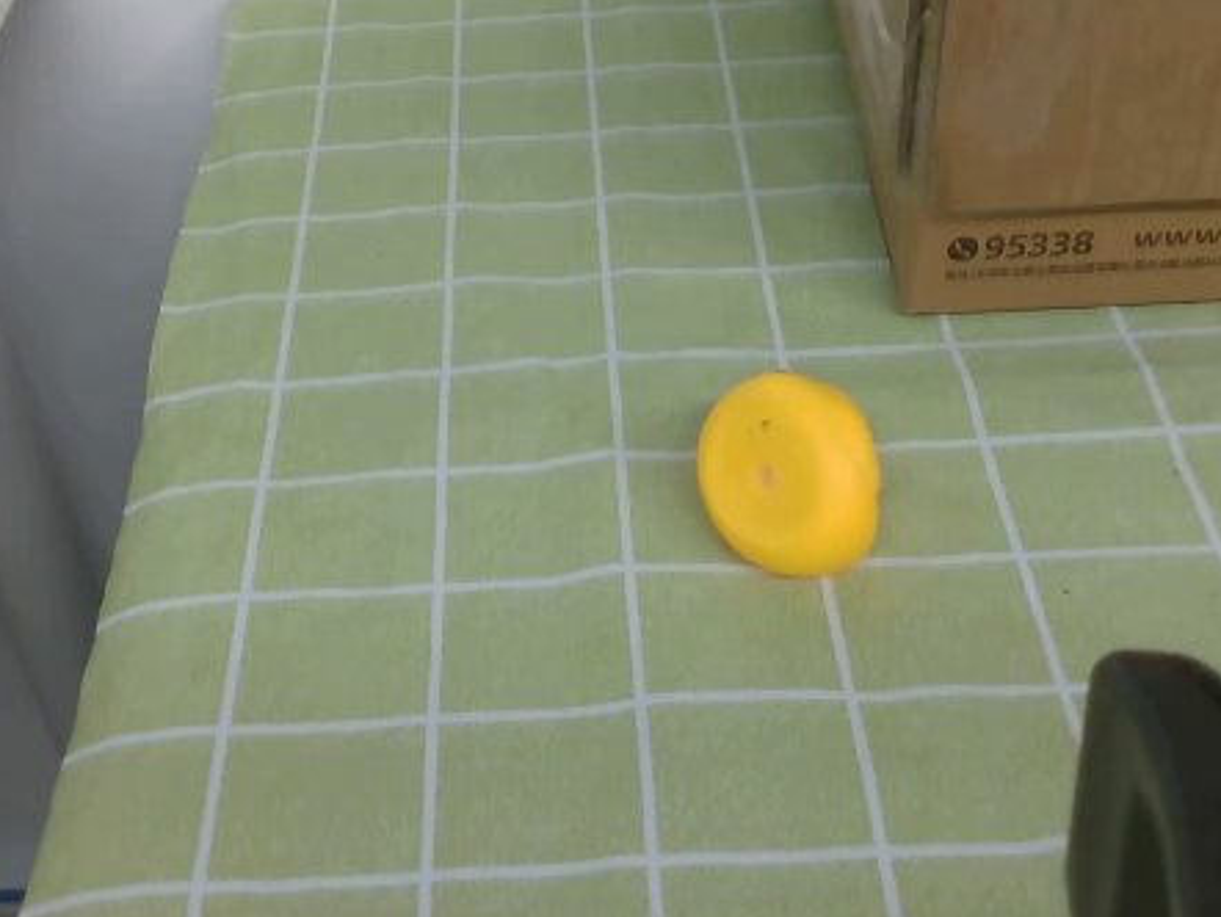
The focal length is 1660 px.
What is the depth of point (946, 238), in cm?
42.5
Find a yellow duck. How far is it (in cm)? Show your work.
Location: (791, 470)
Opposite edges: (788, 374), (788, 575)
Size in pixels = 575 - 374 = 201 px
True size ~ 4.5 cm
Distance = focal length * true size / size in pixels = 1660 * 4.5 / 201 = 37.2 cm
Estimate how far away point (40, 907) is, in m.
0.324
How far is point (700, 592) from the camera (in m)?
0.376
